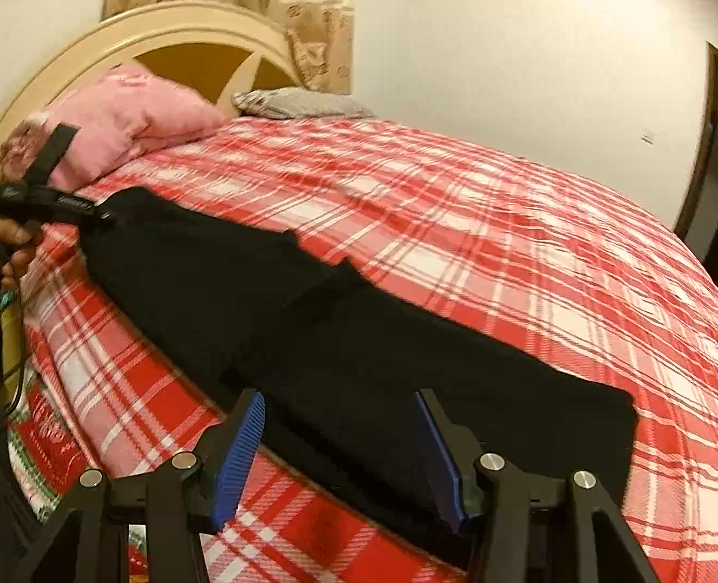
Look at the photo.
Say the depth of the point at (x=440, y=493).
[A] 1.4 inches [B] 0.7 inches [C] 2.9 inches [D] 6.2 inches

C

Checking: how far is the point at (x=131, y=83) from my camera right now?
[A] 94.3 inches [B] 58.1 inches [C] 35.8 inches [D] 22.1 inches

D

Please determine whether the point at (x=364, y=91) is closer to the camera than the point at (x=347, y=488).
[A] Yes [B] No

B

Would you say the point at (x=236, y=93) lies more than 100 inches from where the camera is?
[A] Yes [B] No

B

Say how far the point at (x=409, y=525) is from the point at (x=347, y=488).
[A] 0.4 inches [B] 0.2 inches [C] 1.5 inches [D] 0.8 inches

C

